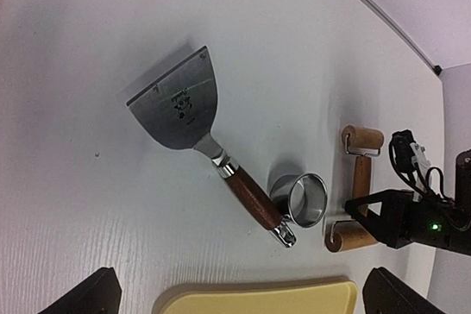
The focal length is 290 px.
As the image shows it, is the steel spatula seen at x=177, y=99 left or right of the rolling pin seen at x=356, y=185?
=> left
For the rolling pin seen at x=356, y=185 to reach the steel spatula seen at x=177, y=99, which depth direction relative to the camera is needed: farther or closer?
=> closer
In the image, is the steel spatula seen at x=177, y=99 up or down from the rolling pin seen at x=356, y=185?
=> up
